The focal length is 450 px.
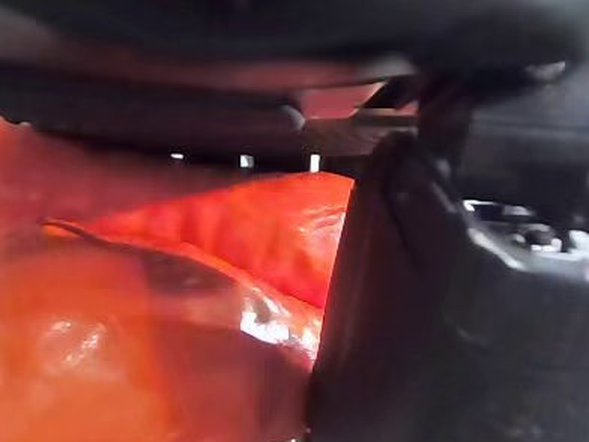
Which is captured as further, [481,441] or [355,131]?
[355,131]

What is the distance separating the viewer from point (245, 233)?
8.6cm

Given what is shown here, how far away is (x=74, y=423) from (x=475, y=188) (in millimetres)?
63

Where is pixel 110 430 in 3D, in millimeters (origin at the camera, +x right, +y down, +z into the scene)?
(-27, 31, 62)

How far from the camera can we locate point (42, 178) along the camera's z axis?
83mm

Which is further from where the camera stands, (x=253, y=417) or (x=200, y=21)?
(x=253, y=417)

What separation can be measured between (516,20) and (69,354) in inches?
2.73

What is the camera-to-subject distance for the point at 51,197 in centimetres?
8.2

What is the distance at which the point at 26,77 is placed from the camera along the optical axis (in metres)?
0.057

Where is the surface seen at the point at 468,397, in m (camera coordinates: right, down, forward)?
(0.019, 0.020, 0.051)

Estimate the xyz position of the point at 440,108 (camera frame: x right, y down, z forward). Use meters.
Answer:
(0.018, -0.014, 0.058)

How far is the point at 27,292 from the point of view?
0.062 metres

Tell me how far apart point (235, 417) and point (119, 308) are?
0.083 ft

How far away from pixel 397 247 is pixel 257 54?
28 millimetres

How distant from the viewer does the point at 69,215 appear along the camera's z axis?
0.081 meters

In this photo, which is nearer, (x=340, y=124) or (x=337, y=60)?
(x=337, y=60)

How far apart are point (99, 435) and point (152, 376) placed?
11 mm

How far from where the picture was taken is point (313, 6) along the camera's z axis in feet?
0.156

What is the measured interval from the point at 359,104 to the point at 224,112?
19 mm

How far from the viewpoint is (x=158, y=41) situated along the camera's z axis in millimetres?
49

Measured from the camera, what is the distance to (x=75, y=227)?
72 mm
